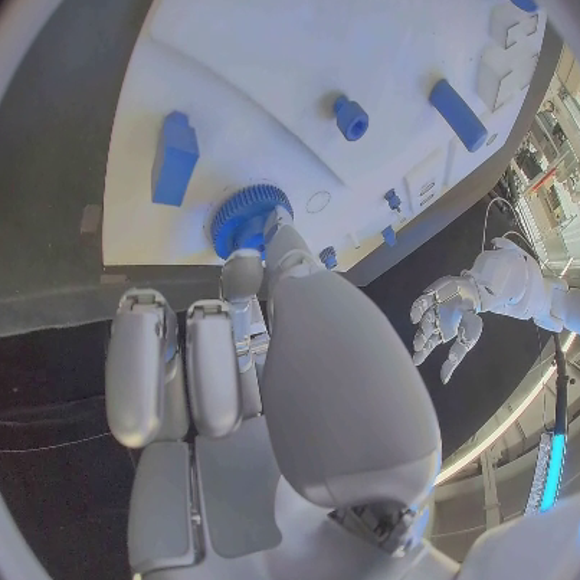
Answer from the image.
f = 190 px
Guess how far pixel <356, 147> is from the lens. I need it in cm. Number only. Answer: 10.4
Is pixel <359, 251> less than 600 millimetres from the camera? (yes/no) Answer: Yes.
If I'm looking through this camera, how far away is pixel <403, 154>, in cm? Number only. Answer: 14.3
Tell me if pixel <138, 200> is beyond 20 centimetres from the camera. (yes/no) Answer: No.
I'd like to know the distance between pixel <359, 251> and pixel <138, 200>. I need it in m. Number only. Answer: 0.321
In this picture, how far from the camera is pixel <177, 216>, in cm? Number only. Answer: 10.6
